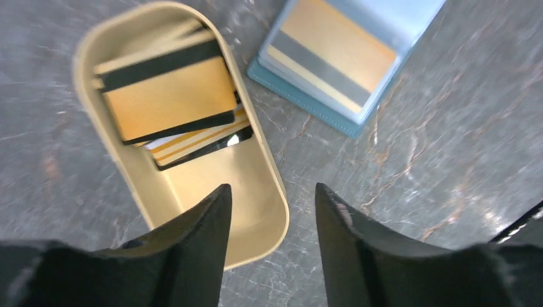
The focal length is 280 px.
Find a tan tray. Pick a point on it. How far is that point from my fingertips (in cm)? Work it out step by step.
Where the fingertips would meet: pixel (272, 189), depth ≈ 14.9 cm
Tan tray: pixel (170, 190), depth ≈ 23.8 cm
Forward = object depth - fingertip depth = 23.8 - 14.9 = 8.9 cm
Right of the fingertips ≈ -8.9 cm
Down from the fingertips ≈ 1.2 cm
Total distance = √(forward² + right² + down²) = √(8.9² + (-8.9)² + 1.2²) = 12.6 cm
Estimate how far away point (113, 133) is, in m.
0.194
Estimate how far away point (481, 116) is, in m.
0.230
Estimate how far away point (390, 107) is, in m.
0.227
